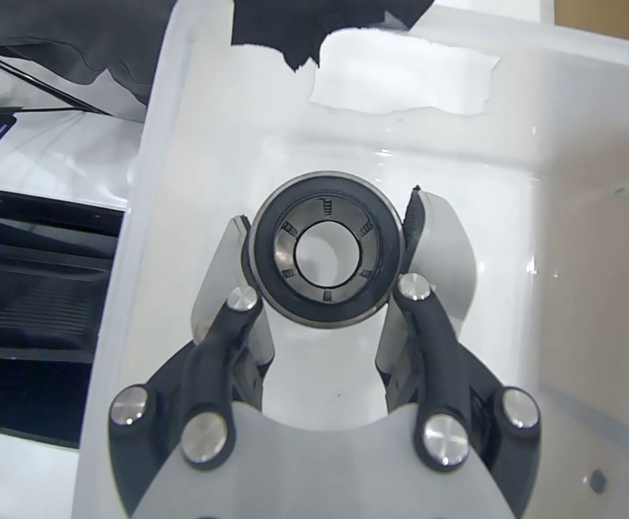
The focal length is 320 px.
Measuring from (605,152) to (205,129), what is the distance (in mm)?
213

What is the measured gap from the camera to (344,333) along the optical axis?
18.8 cm

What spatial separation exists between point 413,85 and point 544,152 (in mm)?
96

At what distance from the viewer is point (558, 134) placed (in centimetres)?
14.0

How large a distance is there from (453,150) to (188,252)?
0.17 metres

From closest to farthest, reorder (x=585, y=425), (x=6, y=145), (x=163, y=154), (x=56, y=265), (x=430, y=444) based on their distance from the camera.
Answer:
(x=430, y=444) → (x=163, y=154) → (x=585, y=425) → (x=6, y=145) → (x=56, y=265)

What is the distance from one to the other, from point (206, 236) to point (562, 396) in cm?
20.6

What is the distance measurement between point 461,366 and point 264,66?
132 millimetres

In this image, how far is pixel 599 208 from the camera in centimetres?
13.7

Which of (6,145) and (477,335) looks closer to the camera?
(477,335)

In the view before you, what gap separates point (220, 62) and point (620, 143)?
17.8 centimetres

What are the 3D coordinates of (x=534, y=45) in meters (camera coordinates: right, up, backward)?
(0.073, 0.070, -0.090)

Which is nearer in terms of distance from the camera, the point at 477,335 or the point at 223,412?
the point at 223,412

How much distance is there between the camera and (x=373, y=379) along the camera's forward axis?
7.34 inches

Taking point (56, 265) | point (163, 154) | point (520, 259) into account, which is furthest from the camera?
point (56, 265)

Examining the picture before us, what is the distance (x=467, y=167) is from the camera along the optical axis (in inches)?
7.25

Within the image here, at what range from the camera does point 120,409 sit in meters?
0.07

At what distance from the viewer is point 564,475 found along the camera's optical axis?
0.15m

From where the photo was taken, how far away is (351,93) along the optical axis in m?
0.14

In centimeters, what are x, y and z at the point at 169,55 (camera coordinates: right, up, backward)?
(-4.6, 6.4, -9.5)

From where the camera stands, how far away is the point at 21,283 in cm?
49.2

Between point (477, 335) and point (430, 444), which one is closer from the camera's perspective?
point (430, 444)

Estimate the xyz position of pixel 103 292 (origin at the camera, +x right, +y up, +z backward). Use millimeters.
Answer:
(-326, -50, -522)
